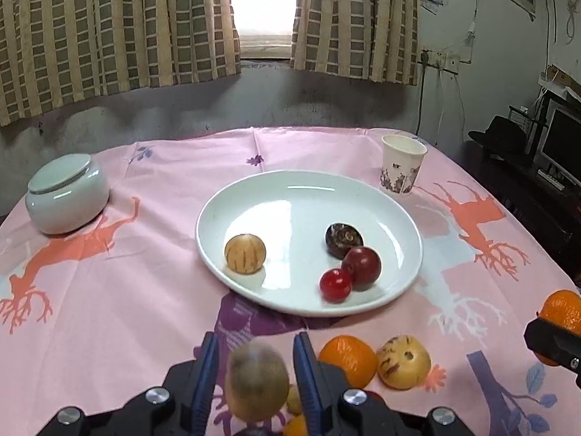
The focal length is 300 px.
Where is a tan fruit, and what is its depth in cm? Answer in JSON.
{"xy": [245, 254], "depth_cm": 28.8}
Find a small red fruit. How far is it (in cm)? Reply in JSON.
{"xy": [335, 286], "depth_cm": 26.0}
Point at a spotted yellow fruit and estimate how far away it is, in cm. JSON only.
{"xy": [403, 361], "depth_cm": 20.6}
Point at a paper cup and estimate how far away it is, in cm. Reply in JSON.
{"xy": [401, 164], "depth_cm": 37.8}
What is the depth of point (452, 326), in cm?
25.3
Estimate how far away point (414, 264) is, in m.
0.28
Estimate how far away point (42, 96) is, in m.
0.69
